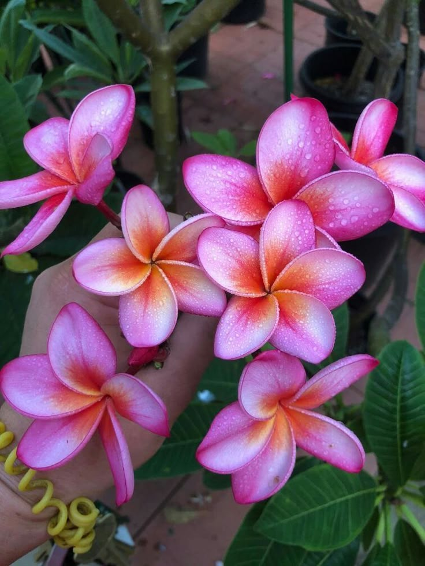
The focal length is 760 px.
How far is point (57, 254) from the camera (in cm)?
55.5
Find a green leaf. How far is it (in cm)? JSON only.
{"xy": [278, 551], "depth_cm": 50.0}
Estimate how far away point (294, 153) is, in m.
0.325
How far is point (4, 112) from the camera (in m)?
0.463
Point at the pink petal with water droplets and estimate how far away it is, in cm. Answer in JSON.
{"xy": [294, 147], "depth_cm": 32.5}
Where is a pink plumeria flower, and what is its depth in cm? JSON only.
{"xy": [290, 177], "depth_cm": 32.8}
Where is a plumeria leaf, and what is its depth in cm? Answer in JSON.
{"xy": [320, 509], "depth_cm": 47.2}
